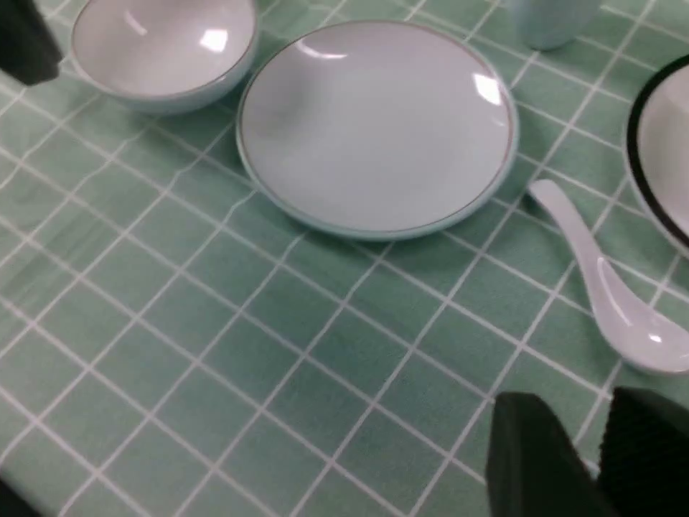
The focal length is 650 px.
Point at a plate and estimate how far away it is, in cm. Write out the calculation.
Position in the image: (379, 119)
Edges: (237, 130), (517, 130)
Size in the image = 517 - 237 = 280 px
Real size ≈ 18.2 cm
Depth = focal length * real size / size in the image = 650 * 18.2 / 280 = 42.2 cm
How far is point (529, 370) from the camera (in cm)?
36.7
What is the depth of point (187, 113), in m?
0.46
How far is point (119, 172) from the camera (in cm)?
44.1
